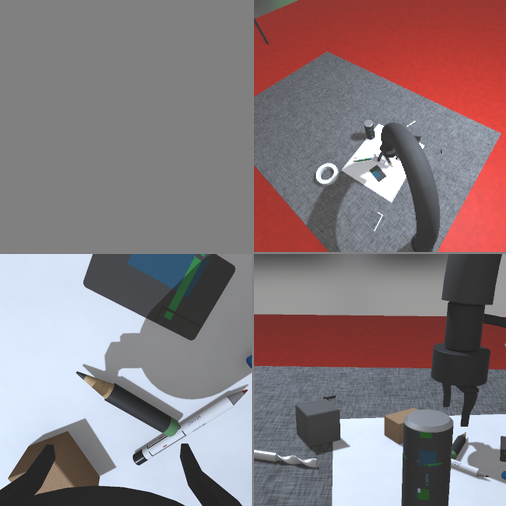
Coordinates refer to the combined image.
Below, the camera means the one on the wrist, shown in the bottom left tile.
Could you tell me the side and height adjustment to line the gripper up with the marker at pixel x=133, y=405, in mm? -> 9 mm to the right, 10 mm up
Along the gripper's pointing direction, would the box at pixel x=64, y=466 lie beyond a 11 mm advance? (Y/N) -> Y
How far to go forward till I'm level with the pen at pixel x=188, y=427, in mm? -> approximately 45 mm
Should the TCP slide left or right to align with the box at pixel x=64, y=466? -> left
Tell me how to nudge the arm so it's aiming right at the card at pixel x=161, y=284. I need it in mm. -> 29 mm to the right, 94 mm up
